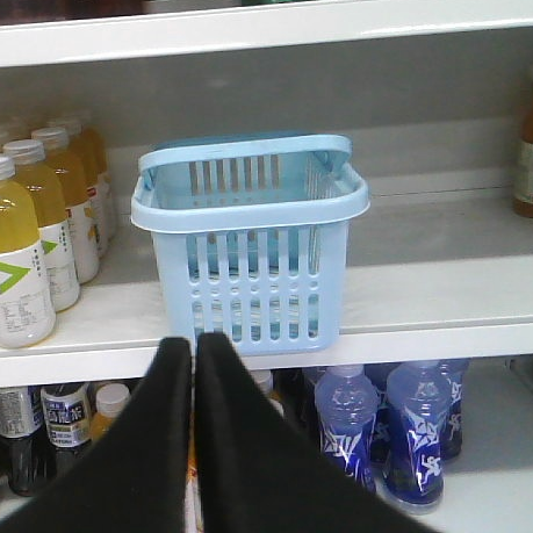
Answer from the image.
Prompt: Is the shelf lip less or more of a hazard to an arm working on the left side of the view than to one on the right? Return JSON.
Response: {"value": "less"}

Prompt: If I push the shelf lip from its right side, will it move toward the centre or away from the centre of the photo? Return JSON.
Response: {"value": "toward the centre"}

